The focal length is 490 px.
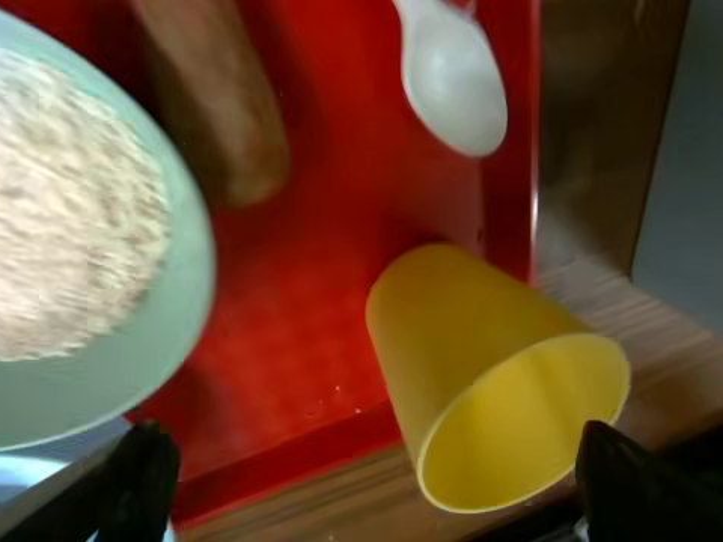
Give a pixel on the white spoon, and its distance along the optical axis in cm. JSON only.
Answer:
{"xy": [455, 79], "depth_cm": 16.7}

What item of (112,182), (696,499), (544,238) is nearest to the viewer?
(696,499)

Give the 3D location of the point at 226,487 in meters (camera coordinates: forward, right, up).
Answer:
(0.236, -0.065, -0.104)

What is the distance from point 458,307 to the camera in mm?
162

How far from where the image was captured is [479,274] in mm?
177

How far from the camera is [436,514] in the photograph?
12.63 inches

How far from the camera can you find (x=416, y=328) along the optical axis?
0.17 metres

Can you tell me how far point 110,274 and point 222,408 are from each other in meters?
0.09

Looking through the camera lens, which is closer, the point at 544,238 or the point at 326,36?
the point at 326,36

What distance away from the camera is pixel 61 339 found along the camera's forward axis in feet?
0.53

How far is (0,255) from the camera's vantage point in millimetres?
146

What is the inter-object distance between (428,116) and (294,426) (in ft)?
0.52

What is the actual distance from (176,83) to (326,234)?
81 mm

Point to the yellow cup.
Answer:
(499, 383)

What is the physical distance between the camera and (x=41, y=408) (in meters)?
0.15

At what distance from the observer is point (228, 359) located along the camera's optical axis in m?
0.21

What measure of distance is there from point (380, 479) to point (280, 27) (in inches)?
9.45

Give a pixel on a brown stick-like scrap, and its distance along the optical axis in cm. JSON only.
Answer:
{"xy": [216, 92], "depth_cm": 13.0}

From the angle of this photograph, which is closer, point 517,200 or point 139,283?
point 139,283

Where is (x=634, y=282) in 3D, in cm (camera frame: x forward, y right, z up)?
(26.7, 15.3, -0.6)
